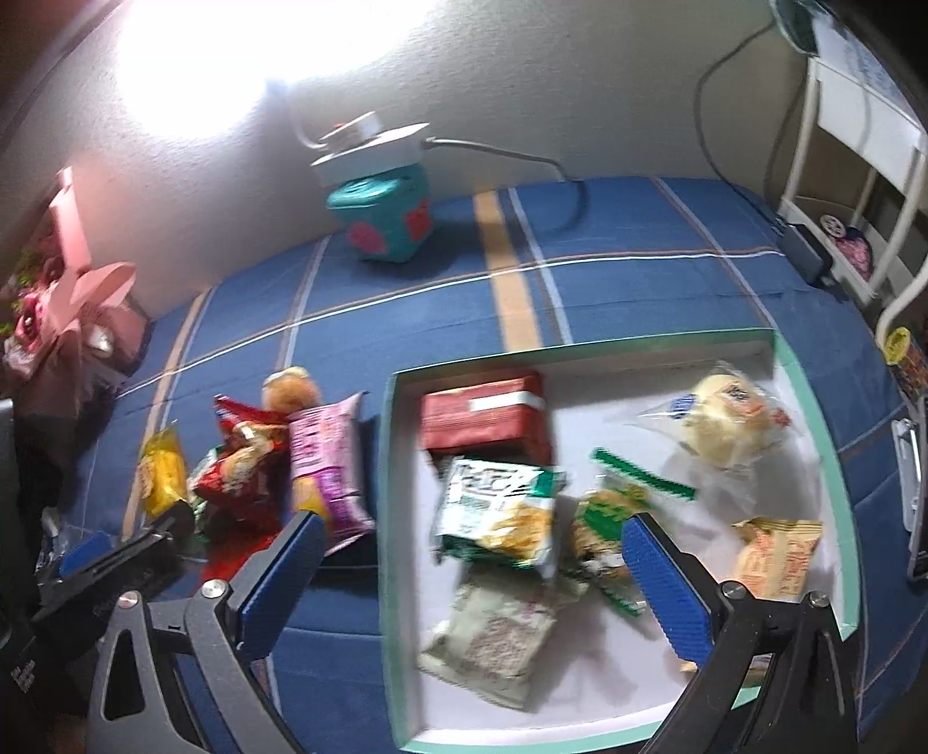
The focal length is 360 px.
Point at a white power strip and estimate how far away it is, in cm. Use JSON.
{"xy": [372, 149], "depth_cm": 24.7}
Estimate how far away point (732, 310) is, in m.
0.243
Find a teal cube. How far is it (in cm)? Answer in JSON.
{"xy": [383, 221], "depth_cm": 28.7}
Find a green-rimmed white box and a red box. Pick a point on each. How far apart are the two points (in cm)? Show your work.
Green-rimmed white box: at (405, 580), depth ≈ 18.8 cm
Red box: at (484, 414), depth ≈ 20.7 cm
Difference in the image plane ≈ 10.6 cm
Depth difference = 20.7 - 18.8 = 1.9 cm
Total distance = sqrt(difference in the image plane^2 + depth difference^2) = sqrt(10.6^2 + 1.9^2) = 10.8 cm
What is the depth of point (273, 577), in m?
0.072
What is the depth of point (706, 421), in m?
0.159
